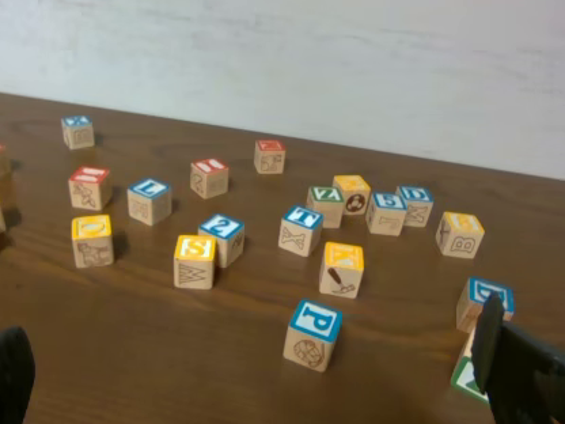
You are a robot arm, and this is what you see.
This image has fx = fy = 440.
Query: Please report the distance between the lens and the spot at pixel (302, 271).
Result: 382 millimeters
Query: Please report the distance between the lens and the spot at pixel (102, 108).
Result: 639 millimeters
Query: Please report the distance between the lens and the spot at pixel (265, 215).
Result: 448 millimeters
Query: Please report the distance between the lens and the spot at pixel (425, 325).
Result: 349 millimeters
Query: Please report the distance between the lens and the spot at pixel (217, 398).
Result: 270 millimeters
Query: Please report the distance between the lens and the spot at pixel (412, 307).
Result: 363 millimeters
